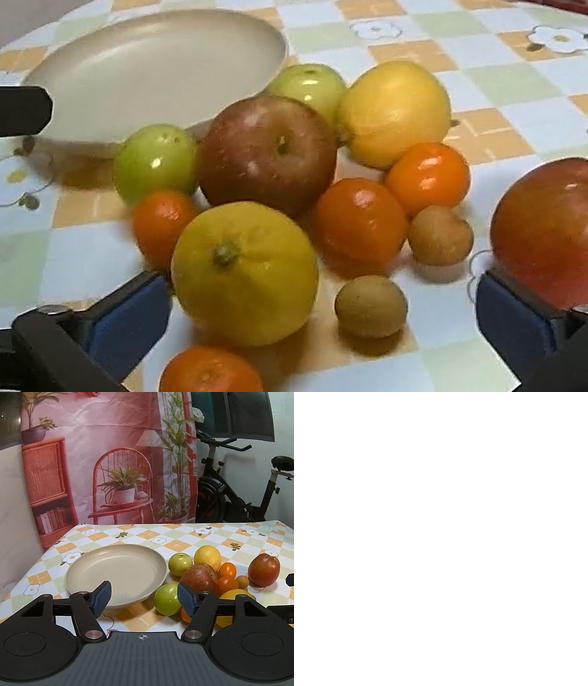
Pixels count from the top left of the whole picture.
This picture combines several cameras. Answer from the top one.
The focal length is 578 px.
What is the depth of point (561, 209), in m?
0.204
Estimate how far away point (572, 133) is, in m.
0.332
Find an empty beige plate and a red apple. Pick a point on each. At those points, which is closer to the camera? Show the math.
Empty beige plate: at (157, 73), depth ≈ 41.8 cm
Red apple: at (268, 166), depth ≈ 25.2 cm
Depths: 25.2 < 41.8
Answer: red apple
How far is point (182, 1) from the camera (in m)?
0.568
